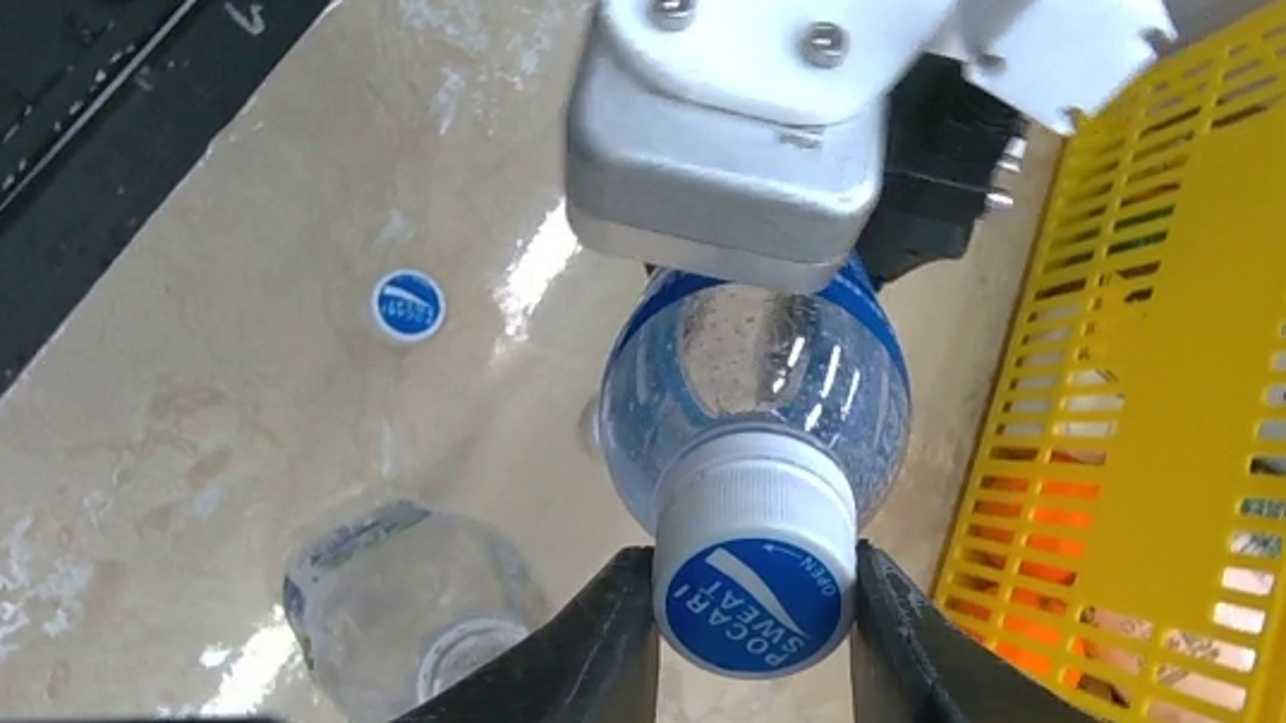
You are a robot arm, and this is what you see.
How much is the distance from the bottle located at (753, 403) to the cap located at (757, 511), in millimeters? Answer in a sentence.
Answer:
The straight-line distance between the bottle located at (753, 403) and the cap located at (757, 511) is 30 millimetres.
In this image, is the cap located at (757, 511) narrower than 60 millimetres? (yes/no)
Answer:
yes
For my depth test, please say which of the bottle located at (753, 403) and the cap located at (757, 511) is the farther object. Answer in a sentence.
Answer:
Between the bottle located at (753, 403) and the cap located at (757, 511), the one lying at greater depth is the bottle.
